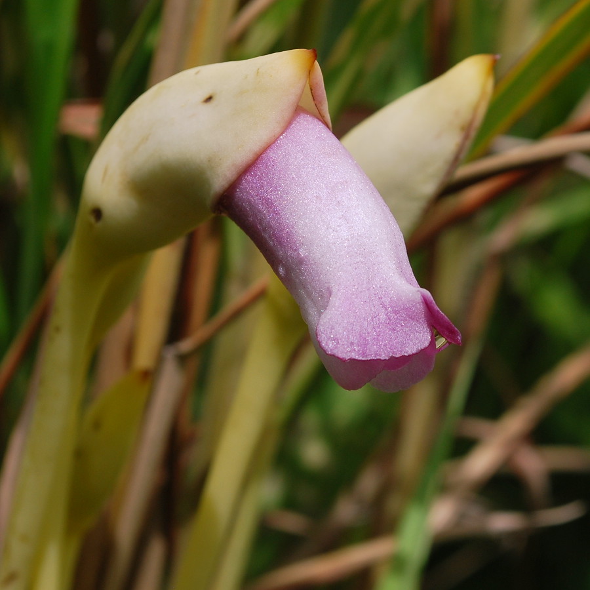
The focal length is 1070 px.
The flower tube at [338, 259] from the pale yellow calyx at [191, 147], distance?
Around 0.6 in.
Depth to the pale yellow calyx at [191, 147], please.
Around 3.5 in.
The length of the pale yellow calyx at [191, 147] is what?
Around 1.0 in.
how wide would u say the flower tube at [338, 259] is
Around 0.4 in.
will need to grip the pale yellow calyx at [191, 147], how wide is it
Around 0.4 in.
